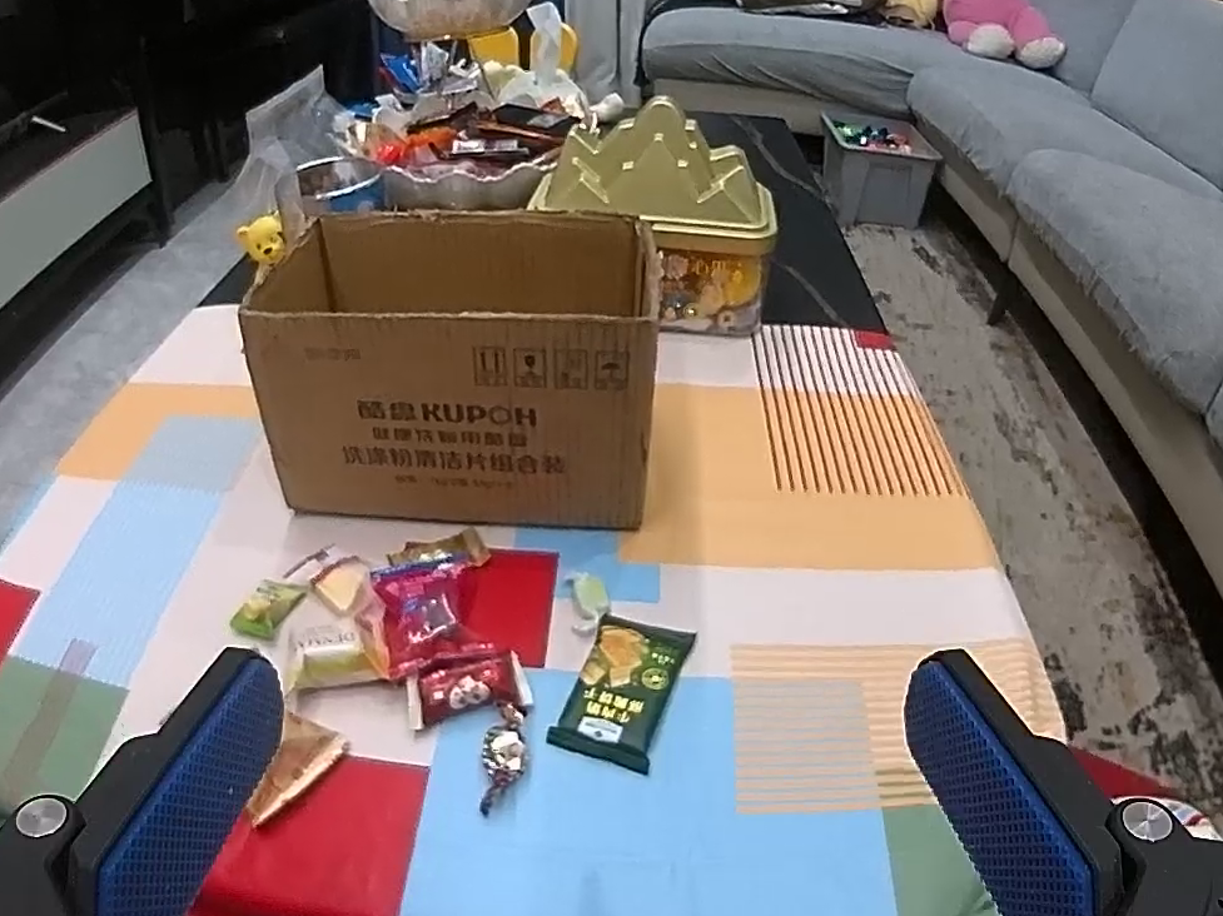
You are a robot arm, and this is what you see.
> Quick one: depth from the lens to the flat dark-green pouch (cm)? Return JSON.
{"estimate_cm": 37.4}
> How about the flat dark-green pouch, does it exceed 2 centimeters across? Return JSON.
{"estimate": true}
